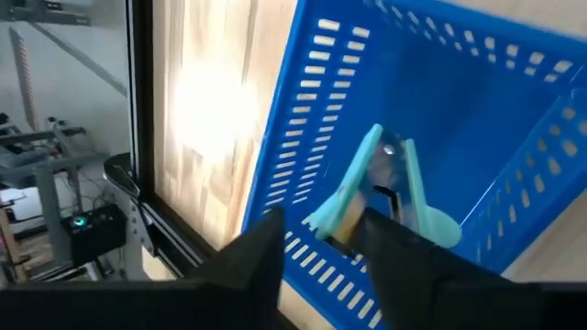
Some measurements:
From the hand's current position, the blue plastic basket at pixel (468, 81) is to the right.
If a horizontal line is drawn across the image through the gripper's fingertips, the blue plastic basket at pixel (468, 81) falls above it.
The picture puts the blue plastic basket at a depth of 174 mm.
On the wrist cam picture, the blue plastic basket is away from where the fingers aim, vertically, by 44 mm up.
